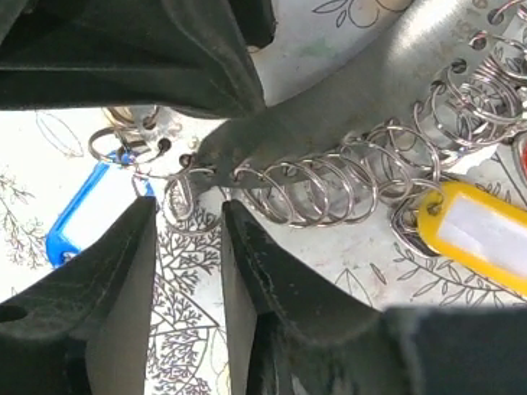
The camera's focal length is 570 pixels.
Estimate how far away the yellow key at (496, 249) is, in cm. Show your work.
True size: about 2.2 cm
Opposite edges: (484, 275), (517, 208)
Apparent size = sqrt((517 - 484)^2 + (275 - 208)^2) = 75 px
Distance from the camera = focal length * true size / apparent size = 570 * 2.2 / 75 = 16.7 cm
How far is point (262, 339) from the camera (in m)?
0.06
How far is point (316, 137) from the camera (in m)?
0.17
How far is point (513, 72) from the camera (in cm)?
15.9
